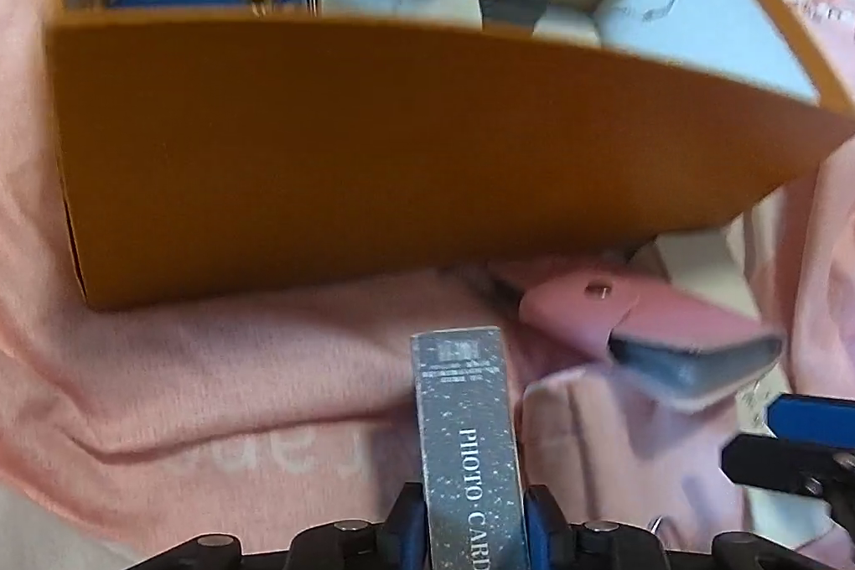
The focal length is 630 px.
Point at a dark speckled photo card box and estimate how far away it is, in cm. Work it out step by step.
Pixel: (473, 445)
Endpoints: (426, 505), (523, 495)
Apparent size = sqrt((523 - 426)**2 + (505 - 495)**2) = 98 px
True size ~ 2.1 cm
Depth = focal length * true size / apparent size = 630 * 2.1 / 98 = 13.5 cm
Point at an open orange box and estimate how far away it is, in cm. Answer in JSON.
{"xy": [397, 168], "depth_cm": 15.6}
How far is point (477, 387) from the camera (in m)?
0.147
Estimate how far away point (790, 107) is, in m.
0.190
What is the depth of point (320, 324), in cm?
19.6
